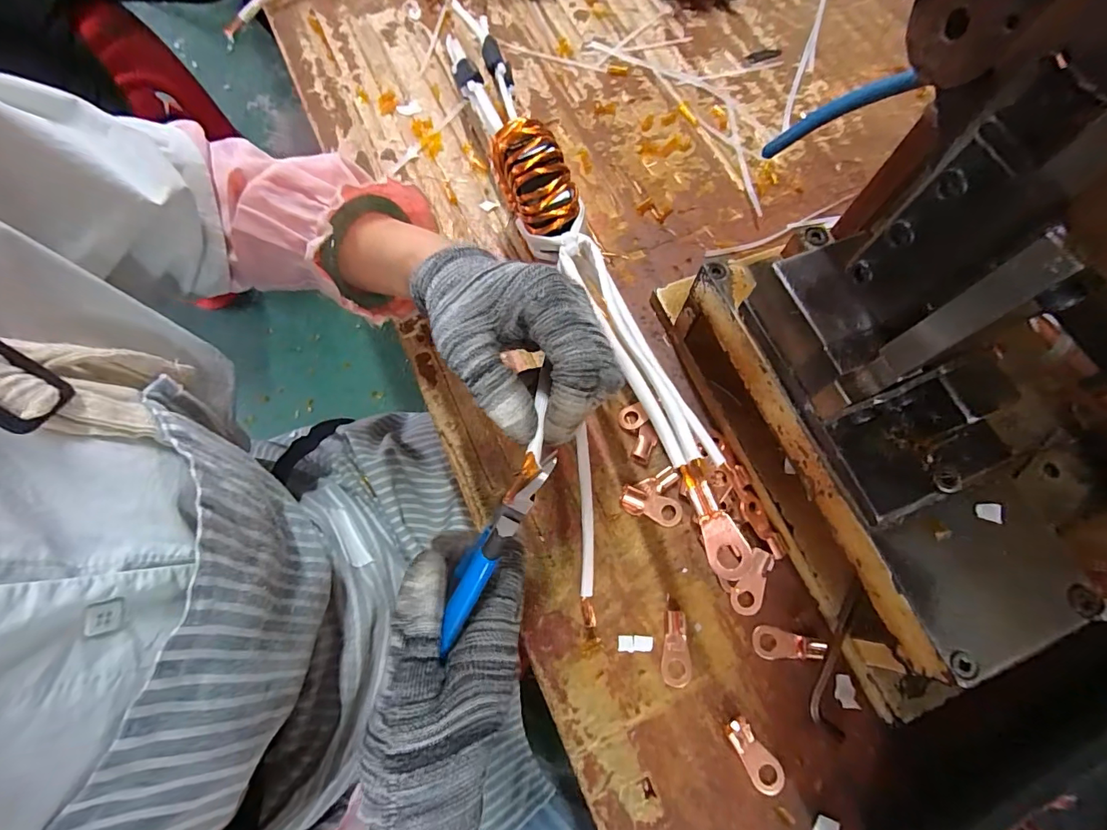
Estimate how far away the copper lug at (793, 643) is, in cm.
28.4
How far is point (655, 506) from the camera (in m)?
0.307
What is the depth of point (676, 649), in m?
0.280
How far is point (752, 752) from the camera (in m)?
0.263
